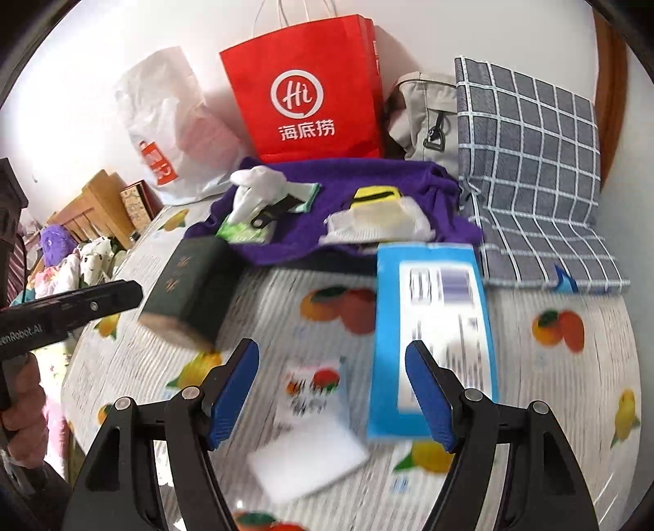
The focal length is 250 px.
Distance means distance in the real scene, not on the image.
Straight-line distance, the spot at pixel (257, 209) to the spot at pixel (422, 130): 27.4cm.
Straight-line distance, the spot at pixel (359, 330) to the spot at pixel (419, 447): 12.2cm.
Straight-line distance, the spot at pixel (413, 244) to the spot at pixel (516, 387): 16.5cm.
